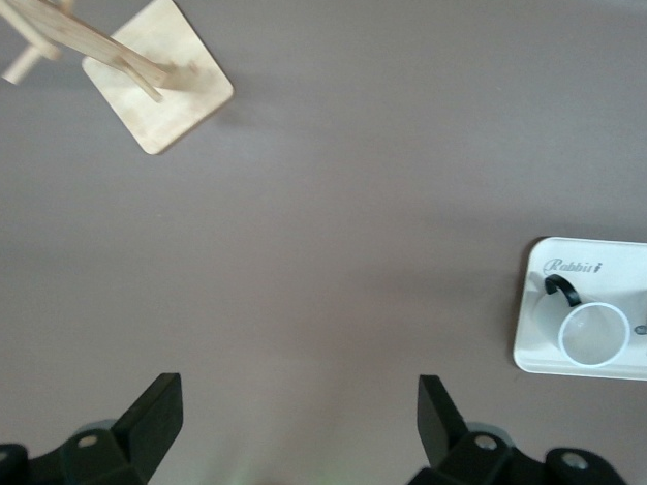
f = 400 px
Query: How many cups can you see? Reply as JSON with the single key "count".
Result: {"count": 1}
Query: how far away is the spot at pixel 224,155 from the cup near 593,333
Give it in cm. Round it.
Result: 63
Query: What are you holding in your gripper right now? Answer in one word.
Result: Nothing
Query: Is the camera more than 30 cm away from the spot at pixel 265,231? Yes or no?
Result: Yes.
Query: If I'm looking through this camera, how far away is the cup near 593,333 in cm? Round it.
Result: 61
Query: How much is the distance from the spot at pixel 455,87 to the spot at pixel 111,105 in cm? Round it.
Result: 50
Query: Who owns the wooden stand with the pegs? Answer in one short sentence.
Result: I can't tell who owns it from this photo.
